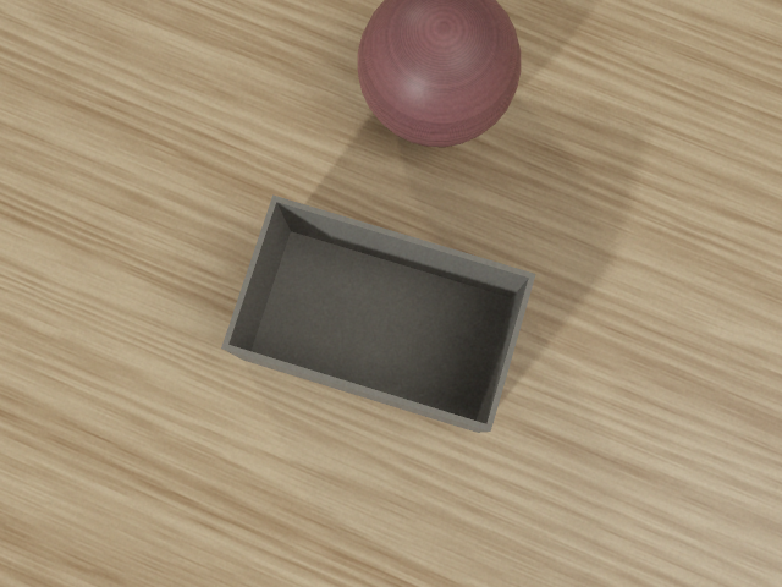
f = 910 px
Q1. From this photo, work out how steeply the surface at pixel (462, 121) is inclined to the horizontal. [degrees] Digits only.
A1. 66

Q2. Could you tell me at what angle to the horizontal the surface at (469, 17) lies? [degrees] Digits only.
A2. 21

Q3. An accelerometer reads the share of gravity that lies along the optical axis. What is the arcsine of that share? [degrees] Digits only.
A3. 81

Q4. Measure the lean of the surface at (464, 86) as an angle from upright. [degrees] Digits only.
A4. 52

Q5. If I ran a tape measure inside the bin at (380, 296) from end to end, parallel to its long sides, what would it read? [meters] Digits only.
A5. 0.084

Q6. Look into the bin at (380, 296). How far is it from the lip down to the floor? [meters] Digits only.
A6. 0.042

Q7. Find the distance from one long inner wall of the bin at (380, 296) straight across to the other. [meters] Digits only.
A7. 0.048

